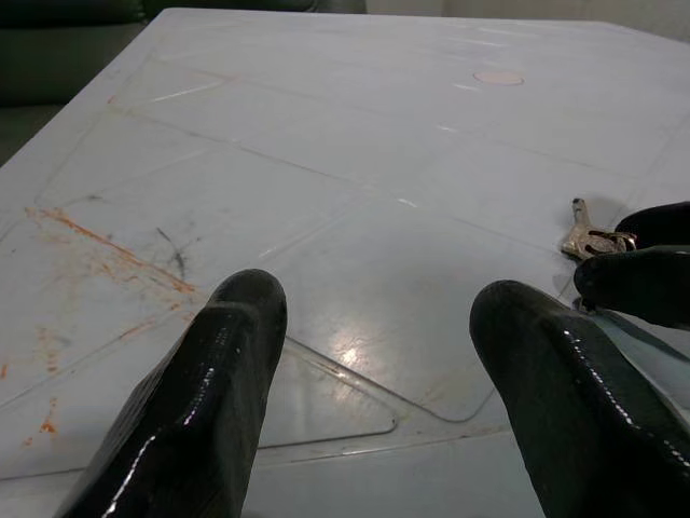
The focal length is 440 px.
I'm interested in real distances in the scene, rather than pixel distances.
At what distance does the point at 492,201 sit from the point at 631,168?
10.8 cm

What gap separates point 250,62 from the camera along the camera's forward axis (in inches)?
17.80

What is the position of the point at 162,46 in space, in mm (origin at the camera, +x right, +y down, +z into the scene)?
(-211, -241, 497)

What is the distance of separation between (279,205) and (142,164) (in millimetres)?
96

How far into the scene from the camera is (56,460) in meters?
0.117

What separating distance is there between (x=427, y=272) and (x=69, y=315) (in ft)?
0.452

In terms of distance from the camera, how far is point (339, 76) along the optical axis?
16.54 inches

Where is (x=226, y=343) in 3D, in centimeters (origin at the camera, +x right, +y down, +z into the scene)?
(-1.9, 1.3, 6.9)

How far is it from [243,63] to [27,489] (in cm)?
42.5

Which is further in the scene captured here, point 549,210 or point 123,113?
point 123,113

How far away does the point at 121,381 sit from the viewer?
13.7 centimetres

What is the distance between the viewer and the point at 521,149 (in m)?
0.289

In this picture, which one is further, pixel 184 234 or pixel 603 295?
pixel 184 234

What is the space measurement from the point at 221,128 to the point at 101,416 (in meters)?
0.222

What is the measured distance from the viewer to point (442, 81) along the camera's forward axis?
0.418 m

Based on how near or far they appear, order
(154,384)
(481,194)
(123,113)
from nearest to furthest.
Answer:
(154,384)
(481,194)
(123,113)

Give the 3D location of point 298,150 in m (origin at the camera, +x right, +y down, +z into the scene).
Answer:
(-0.032, -0.068, 0.277)

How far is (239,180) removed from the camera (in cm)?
24.4

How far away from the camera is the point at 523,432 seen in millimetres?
83

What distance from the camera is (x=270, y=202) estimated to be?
0.227 m

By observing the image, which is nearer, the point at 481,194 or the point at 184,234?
the point at 184,234

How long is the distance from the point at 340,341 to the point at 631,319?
11.5 cm

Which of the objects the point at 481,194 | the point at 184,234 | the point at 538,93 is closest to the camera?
the point at 184,234
